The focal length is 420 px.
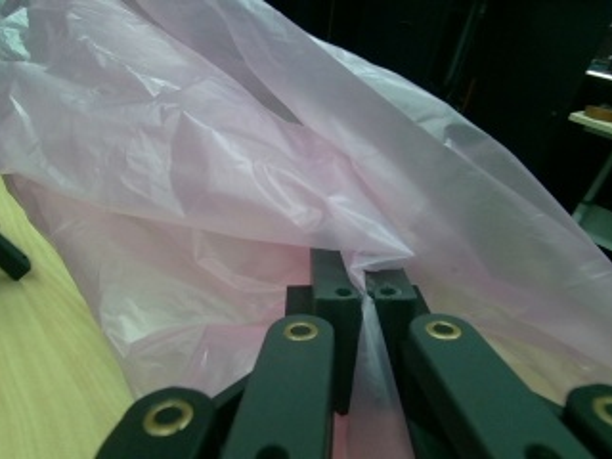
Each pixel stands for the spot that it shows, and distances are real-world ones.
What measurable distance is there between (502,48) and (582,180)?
0.621 meters

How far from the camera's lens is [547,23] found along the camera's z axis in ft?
4.705

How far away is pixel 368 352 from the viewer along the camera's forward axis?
7.9 cm

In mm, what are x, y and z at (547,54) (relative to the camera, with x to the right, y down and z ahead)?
(855, -619, 1449)

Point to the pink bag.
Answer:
[222, 182]

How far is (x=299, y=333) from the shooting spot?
0.072 m

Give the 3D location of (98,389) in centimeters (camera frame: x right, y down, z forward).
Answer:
(-14.4, 11.1, 28.9)

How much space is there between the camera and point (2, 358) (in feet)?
0.973

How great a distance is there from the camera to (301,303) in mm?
89

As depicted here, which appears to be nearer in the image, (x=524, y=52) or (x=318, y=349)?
(x=318, y=349)

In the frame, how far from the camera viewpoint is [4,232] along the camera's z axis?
41.7 cm

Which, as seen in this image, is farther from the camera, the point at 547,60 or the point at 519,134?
the point at 519,134

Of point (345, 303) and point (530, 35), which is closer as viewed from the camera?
point (345, 303)

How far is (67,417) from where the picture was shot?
0.268 metres

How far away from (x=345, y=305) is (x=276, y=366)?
0.075 ft

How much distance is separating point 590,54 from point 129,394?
1.652 m

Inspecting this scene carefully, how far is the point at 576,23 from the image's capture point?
1367 mm

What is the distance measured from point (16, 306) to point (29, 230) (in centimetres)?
11.6
